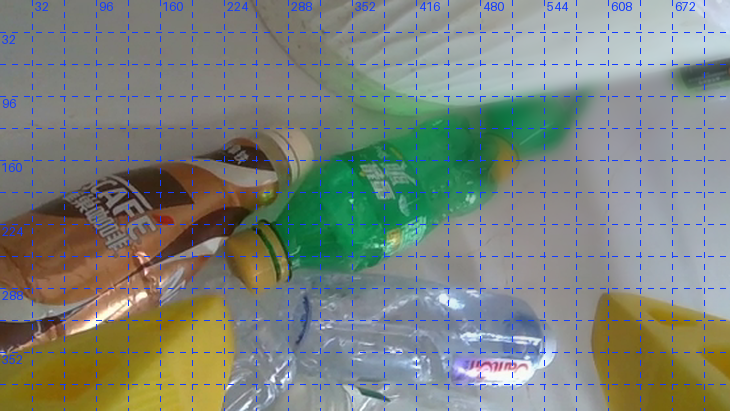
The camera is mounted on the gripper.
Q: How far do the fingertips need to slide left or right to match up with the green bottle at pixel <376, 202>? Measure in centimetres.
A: Left: 1.6 cm.
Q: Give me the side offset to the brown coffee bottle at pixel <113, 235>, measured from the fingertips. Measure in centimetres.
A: Left: 10.9 cm.
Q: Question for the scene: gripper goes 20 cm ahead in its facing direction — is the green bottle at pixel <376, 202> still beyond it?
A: No.
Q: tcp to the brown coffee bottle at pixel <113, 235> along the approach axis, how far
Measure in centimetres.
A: 8.3 cm.
